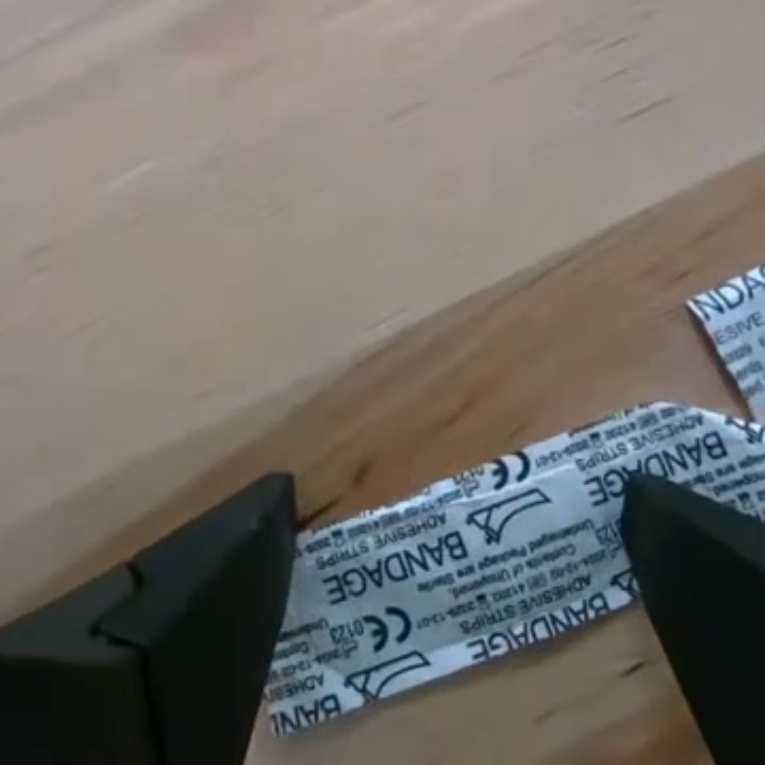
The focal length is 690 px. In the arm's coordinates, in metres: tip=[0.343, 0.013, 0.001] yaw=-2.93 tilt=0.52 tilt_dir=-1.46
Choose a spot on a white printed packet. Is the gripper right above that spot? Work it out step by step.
White printed packet: at (472, 570)
Where the gripper would land: (459, 508)
Gap right in the image ≈ 0.001 m
Gap up in the image ≈ -0.009 m
Image right, in the arm's axes = (cos(yaw), sin(yaw)) = (cos(-2.93), sin(-2.93)) = (-0.978, -0.210)
Image up, in the arm's axes = (-sin(yaw), cos(yaw)) = (0.210, -0.978)
Move = gap right × image right + gap up × image up = 0.001 × (-0.978, -0.210) + (-0.009) × (0.210, -0.978) = (-0.003, 0.009) m
New position = tip + move = (0.343, 0.013) + (-0.003, 0.009) = (0.340, 0.022) m
Length of the move = √((-0.003)² + 0.009²) = 0.009 m
Lined up (within 0.02 m)? 0.009 < 0.02, so yes
